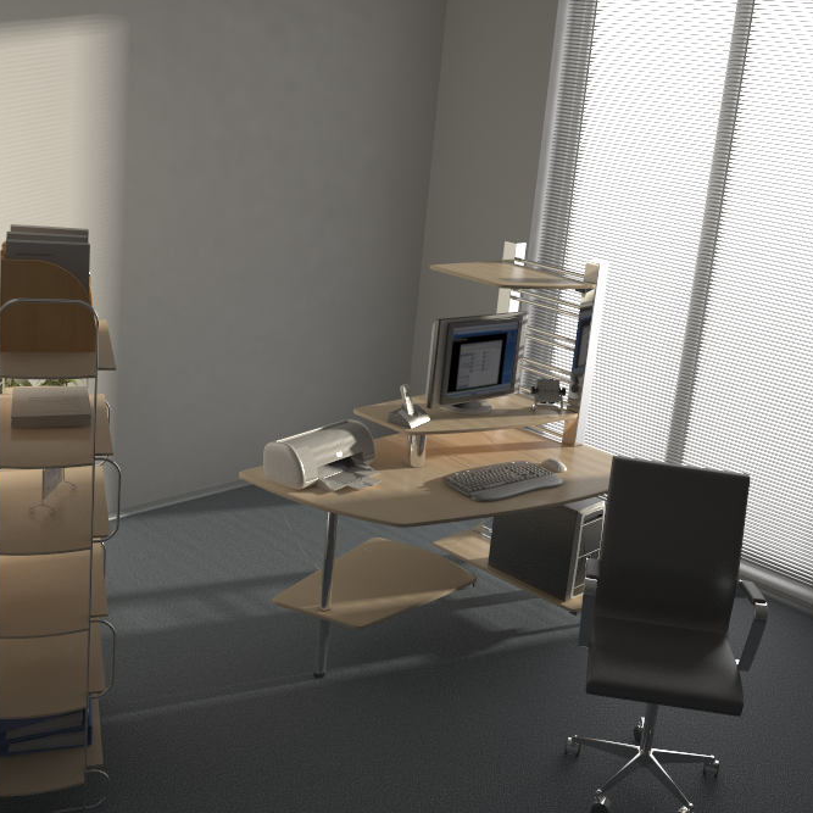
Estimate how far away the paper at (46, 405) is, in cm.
327.9
